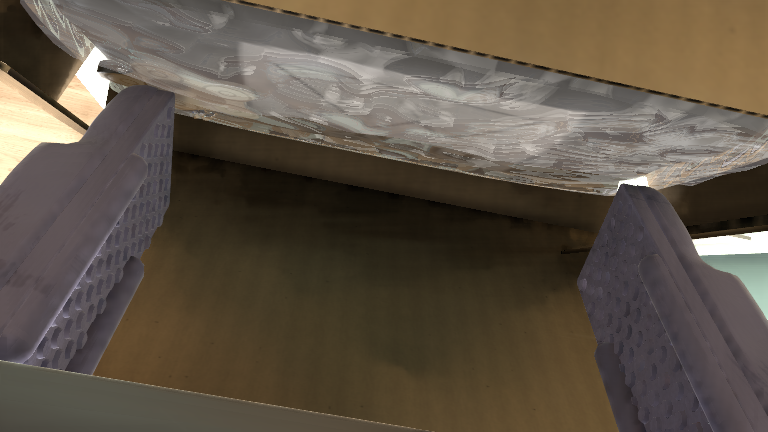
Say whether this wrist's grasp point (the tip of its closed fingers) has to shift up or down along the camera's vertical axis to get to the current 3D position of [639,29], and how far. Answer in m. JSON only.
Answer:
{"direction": "up", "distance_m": 0.030}

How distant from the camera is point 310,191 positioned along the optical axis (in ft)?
0.938

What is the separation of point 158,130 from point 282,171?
166 millimetres

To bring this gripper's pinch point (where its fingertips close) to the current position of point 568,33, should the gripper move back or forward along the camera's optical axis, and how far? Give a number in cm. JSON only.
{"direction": "back", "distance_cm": 2.3}

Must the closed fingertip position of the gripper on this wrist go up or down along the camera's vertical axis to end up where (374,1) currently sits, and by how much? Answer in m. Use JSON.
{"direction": "up", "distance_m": 0.034}

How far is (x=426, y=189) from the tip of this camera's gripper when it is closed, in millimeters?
150

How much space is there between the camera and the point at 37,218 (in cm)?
9.7

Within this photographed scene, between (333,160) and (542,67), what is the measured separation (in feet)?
0.581

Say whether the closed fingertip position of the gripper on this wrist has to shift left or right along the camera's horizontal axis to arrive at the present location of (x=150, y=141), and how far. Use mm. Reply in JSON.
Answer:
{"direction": "left", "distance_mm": 45}

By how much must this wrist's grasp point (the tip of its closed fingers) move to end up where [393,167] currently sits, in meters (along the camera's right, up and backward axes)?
(0.003, 0.016, -0.147)

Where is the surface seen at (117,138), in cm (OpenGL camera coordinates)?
(-4.6, 1.3, -12.1)

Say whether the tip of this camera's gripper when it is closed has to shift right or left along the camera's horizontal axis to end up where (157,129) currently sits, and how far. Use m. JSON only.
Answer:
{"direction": "left", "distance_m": 0.044}

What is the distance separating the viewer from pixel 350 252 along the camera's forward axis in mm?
251

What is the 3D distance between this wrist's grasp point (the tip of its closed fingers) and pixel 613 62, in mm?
53

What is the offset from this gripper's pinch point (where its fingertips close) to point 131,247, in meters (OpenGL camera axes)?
(-0.048, -0.011, 0.023)

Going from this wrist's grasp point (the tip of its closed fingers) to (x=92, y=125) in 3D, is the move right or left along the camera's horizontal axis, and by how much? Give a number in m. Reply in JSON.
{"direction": "left", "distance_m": 0.053}

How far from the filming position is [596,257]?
0.505 feet

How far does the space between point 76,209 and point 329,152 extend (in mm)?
198

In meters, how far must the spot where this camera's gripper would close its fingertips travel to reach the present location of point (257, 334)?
0.072

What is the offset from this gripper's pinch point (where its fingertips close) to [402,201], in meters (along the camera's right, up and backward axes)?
(0.006, 0.001, -0.143)
